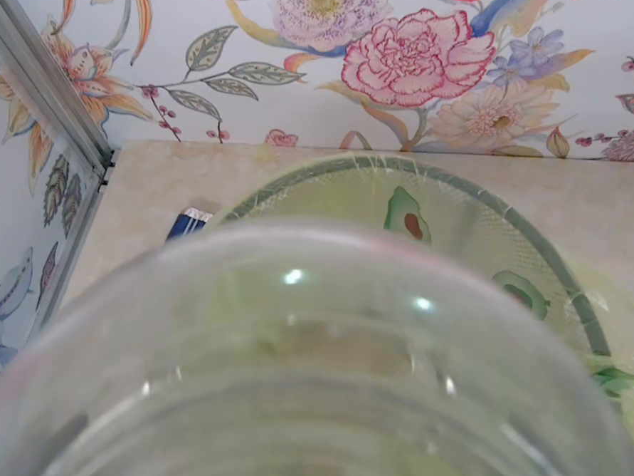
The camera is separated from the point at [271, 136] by 0.635 metres.
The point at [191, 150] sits 0.660 metres from the camera.
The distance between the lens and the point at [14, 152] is 0.553 metres.
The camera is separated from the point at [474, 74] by 0.512 metres.
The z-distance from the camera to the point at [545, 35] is 0.462 metres.
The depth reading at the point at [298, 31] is 0.484 metres.
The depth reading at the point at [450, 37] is 0.473 metres.
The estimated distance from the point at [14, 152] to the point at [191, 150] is 0.216 metres.
